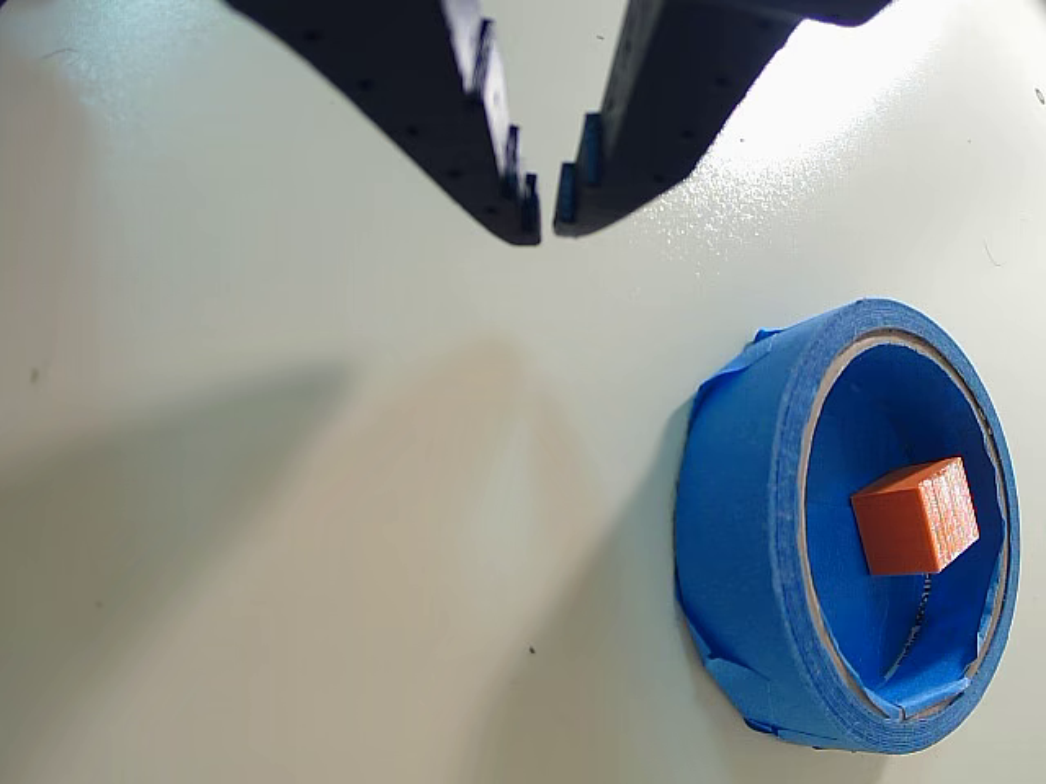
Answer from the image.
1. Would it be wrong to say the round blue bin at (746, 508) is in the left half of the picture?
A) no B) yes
B
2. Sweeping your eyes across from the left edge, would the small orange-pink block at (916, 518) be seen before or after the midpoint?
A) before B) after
B
